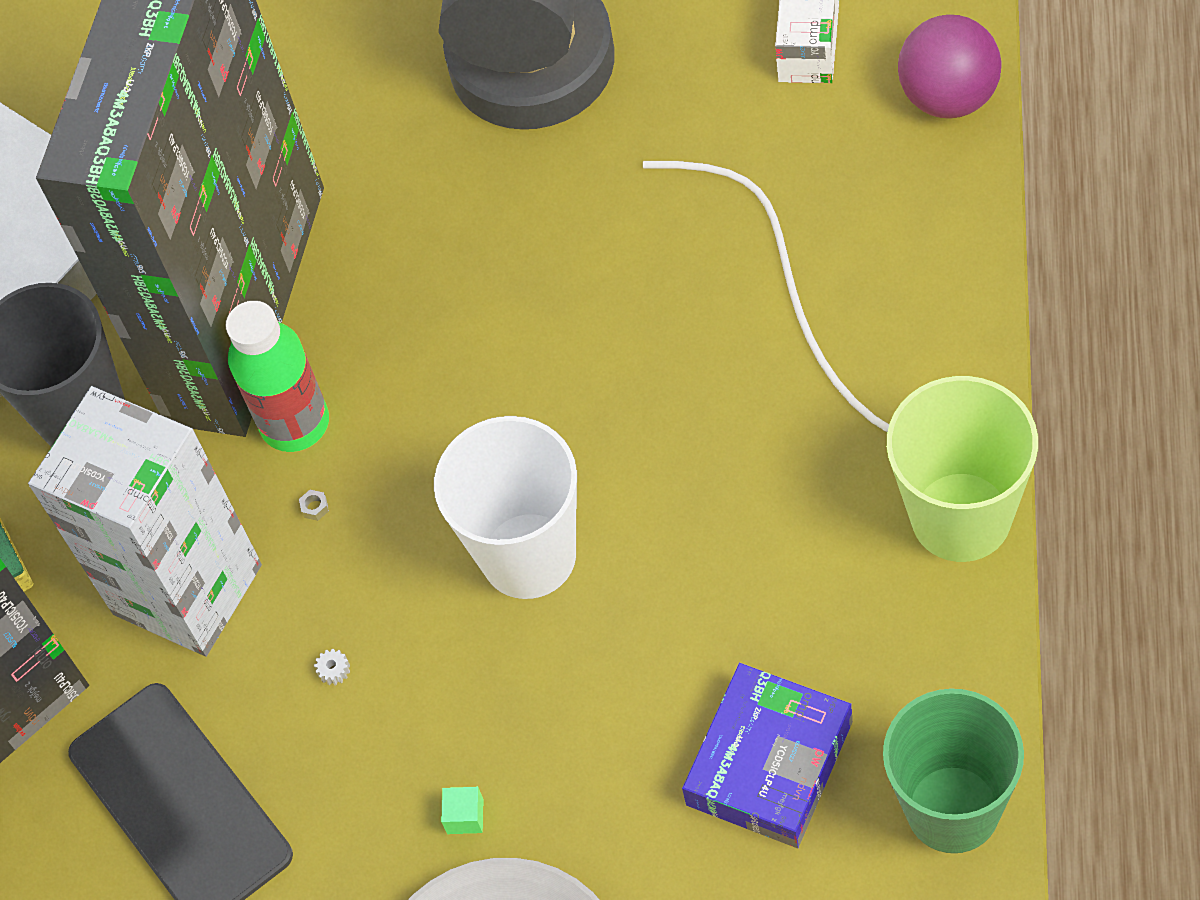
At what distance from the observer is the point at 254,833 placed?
1.627 metres

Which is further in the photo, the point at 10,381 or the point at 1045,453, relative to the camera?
the point at 1045,453

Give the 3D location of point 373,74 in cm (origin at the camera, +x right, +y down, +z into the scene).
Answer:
(-15.4, -25.6, 188.3)

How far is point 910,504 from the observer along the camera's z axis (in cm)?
161.2

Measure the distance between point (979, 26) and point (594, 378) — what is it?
1.105 feet

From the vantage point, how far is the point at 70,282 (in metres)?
1.792

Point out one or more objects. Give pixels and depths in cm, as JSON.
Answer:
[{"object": "cube", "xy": [462, 810], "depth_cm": 160.5}]

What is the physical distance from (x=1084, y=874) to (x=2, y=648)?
1.159 metres

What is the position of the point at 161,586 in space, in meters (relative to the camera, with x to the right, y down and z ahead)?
(-0.254, 0.079, 1.604)

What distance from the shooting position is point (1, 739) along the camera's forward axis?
1657mm

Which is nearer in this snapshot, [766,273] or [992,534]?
[992,534]

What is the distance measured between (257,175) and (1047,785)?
107.7 centimetres

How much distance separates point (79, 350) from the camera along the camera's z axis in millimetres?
1755

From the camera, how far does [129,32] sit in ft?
5.105

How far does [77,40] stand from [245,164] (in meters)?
0.302

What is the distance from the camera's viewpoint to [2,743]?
1.661m

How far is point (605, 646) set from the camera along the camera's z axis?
1.666 meters
